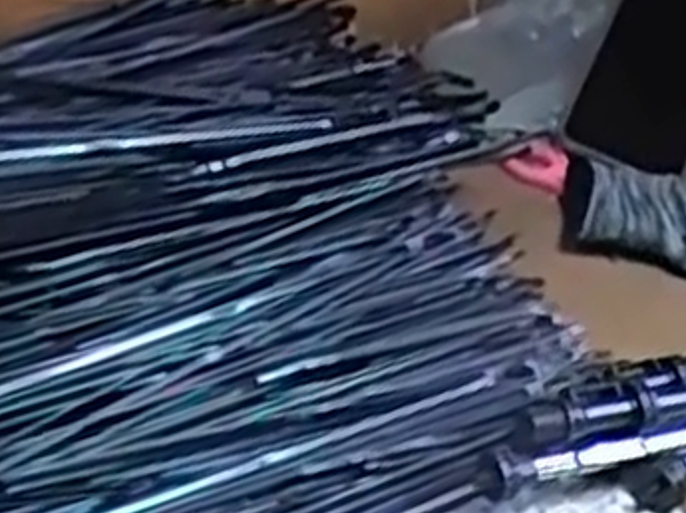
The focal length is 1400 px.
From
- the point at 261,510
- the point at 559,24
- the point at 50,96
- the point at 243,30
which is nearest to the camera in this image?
the point at 261,510

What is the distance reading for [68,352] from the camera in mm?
547

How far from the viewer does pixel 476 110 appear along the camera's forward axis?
694mm

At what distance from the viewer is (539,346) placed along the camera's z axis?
58.5 centimetres

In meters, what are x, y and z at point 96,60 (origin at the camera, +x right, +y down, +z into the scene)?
(-0.117, -0.093, 0.667)

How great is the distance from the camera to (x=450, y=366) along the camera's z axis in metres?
0.567

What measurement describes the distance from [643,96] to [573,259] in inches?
5.06

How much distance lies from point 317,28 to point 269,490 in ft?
0.951

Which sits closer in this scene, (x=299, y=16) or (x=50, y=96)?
(x=50, y=96)

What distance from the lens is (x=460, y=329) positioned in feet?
1.901

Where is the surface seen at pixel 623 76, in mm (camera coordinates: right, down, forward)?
(163, -104, 810)

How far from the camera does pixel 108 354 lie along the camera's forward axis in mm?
546

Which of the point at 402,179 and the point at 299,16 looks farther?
the point at 299,16

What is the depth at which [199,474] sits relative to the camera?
0.513 metres

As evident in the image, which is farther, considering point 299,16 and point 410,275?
point 299,16

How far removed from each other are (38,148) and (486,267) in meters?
0.200

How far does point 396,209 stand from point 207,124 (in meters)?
0.097

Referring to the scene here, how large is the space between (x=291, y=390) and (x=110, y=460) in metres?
0.078

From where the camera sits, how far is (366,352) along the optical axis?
0.563 m

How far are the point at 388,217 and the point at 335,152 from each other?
0.046 meters

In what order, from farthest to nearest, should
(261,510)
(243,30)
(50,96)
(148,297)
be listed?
(243,30) > (50,96) > (148,297) > (261,510)

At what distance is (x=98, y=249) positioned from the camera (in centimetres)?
59.2

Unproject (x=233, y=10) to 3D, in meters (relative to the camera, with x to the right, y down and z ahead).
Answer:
(-0.056, -0.126, 0.718)
